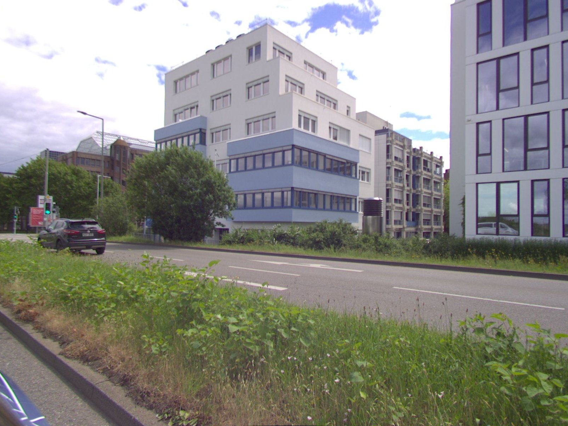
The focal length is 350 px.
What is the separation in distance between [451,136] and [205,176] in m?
19.0

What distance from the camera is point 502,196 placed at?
65.6ft

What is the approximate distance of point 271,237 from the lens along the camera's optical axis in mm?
24016

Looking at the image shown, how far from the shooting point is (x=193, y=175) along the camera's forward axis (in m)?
20.4

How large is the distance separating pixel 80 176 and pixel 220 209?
5973 cm

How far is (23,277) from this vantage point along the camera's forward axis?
22.9 ft

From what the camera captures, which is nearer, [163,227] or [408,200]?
[163,227]

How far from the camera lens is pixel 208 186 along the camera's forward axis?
2071 cm

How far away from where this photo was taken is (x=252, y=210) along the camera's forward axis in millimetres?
34005

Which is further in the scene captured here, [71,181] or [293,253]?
[71,181]

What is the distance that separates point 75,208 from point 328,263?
2577 inches

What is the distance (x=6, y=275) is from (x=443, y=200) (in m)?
82.4

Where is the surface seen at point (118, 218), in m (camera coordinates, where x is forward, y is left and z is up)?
(27.41, 12.71, -0.40)

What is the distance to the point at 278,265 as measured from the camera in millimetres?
11922

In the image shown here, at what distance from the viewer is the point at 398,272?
9.79 metres

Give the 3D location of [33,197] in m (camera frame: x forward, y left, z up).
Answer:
(75.02, 52.38, 3.20)

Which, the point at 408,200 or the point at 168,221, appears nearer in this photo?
the point at 168,221

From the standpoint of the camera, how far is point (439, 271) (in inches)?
391

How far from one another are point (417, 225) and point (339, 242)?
5133 cm

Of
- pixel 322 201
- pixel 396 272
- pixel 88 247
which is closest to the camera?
pixel 396 272

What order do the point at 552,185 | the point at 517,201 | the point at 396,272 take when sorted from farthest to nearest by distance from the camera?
the point at 517,201
the point at 552,185
the point at 396,272

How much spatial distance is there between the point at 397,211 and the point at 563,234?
42135 millimetres

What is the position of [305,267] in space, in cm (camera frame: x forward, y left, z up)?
(1130, -69, -168)
